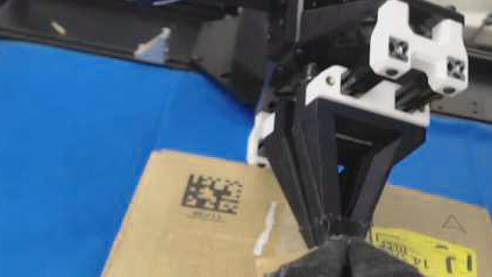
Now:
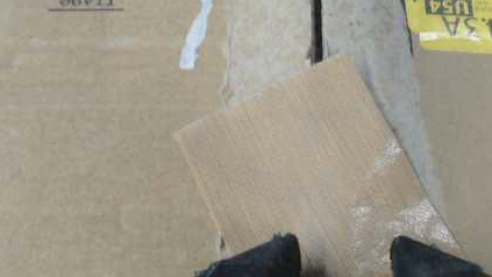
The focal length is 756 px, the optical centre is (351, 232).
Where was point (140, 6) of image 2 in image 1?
[234, 222]
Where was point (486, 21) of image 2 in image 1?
[413, 257]
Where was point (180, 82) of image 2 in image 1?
[253, 260]
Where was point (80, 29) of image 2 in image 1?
[202, 227]
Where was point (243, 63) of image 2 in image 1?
[286, 257]
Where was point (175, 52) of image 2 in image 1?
[251, 246]
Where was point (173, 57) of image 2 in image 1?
[250, 248]
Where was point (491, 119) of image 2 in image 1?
out of view
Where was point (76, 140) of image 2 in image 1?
out of view
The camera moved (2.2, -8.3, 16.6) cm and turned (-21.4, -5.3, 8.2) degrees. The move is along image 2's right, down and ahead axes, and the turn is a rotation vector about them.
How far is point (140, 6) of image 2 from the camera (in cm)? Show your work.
In image 1: (234, 222)
Lens distortion: small
With the camera's turn undone = (234, 222) rotated by (21.4, 5.3, -8.2) degrees = (278, -60)
Shift in x = 278 - 140 = 138 px
Pixels from centre = 278 - 351 = -73 px
Depth = (focal length · move right - pixels from centre · move ahead) / shift = (756 · 2.2 - (-73) · 16.6) / 138 = (1663.2 - (-1211.8)) / 138 = 2875 / 138 = 20.8 cm
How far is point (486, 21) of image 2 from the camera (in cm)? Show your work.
In image 1: (413, 257)
Lens distortion: small
With the camera's turn undone = (413, 257) rotated by (21.4, 5.3, -8.2) degrees = (473, -52)
Shift in y = -52 - 21 = -73 px
Pixels from centre = -52 - 232 = -284 px
Depth = (focal length · move down - pixels from centre · move ahead) / shift = (756 · (-8.3) - (-284) · 16.6) / (-73) = (-6274.8 - (-4714.4)) / (-73) = -1560.4 / (-73) = 21.4 cm
